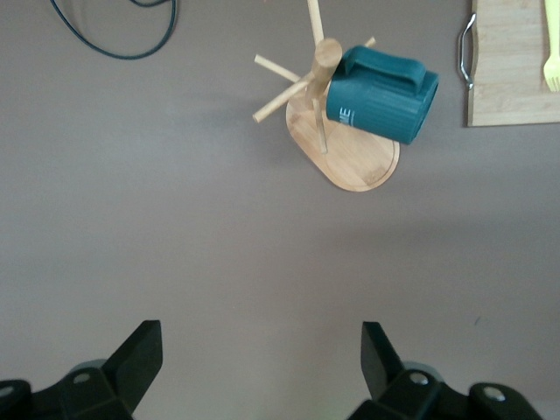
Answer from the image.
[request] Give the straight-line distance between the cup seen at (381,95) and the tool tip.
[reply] 267 mm.
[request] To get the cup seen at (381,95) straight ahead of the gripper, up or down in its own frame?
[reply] Up.
